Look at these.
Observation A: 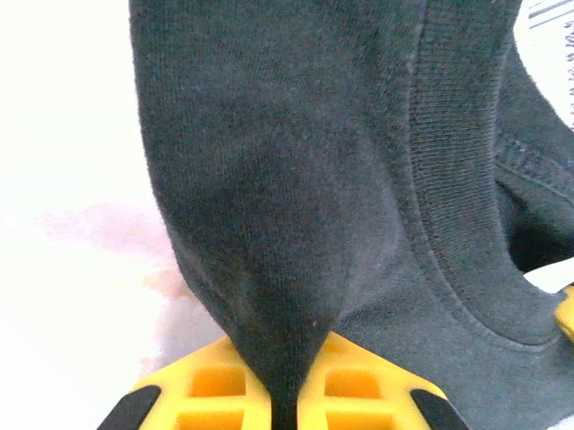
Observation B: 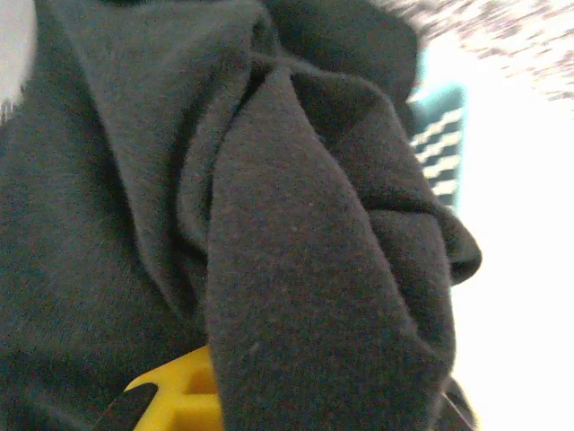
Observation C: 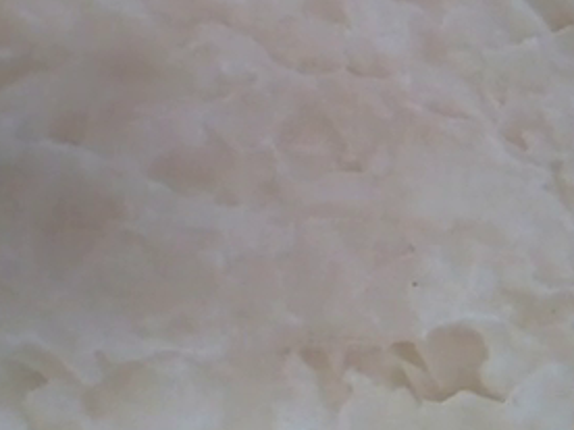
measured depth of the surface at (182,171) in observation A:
6 cm
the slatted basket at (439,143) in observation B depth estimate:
20 cm
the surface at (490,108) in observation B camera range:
28 cm
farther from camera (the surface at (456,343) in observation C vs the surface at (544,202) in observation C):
the surface at (544,202) in observation C
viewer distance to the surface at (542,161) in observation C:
36 cm
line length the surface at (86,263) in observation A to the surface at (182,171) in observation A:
11 cm
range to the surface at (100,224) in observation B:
9 cm
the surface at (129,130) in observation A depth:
16 cm
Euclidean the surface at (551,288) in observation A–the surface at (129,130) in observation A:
20 cm
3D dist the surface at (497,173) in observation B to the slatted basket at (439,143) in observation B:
12 cm
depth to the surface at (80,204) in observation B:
9 cm
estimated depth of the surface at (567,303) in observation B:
26 cm
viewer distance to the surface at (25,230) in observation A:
14 cm
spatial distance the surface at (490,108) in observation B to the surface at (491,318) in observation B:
17 cm
